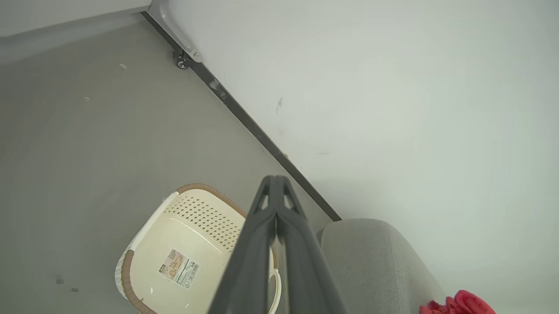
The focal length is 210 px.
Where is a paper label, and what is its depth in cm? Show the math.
Location: (179, 267)
Opposite edges: (165, 260), (195, 278)
Span in the image = sqrt((195 - 165)^2 + (278 - 260)^2) = 35 px
Actual span ≈ 8.3 cm
Distance from the camera = focal length * actual span / span in the image = 210 * 8.3 / 35 = 49.8 cm
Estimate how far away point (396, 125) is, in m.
0.734
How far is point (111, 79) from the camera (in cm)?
54.1
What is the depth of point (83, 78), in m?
0.491
